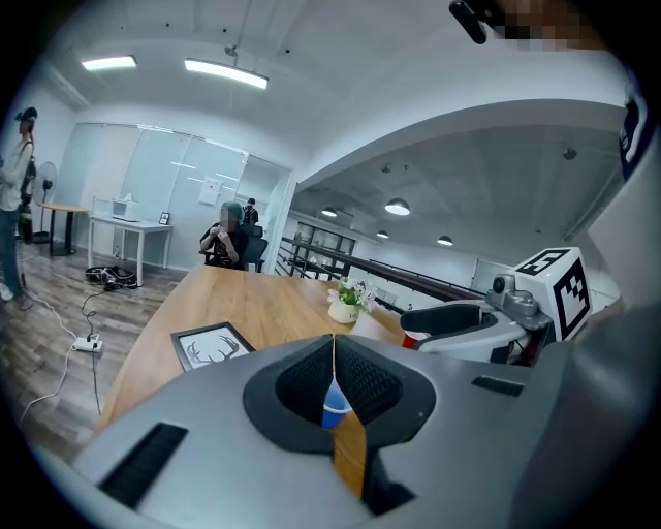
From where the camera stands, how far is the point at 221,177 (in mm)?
2272

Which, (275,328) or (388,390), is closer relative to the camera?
(388,390)

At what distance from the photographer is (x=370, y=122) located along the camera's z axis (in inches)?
56.70

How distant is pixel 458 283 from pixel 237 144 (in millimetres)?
7013

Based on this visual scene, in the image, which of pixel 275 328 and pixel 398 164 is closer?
pixel 275 328

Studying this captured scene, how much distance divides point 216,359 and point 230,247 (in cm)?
123.3

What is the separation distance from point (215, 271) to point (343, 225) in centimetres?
565.5

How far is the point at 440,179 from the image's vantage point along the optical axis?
2855 mm

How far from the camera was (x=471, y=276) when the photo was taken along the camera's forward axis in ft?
13.469

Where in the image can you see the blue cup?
(332, 410)

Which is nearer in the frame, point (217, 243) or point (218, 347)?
point (218, 347)

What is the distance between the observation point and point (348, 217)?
597.9 centimetres

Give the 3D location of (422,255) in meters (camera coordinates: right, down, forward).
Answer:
(3.356, -0.243, 5.155)

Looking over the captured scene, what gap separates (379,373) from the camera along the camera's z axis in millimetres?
62

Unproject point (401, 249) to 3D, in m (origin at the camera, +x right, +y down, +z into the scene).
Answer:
(2.647, -0.482, 5.497)

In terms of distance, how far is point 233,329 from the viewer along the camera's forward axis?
352 mm

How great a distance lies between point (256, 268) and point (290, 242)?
4.620 feet

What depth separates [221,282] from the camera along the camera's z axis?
0.615 metres
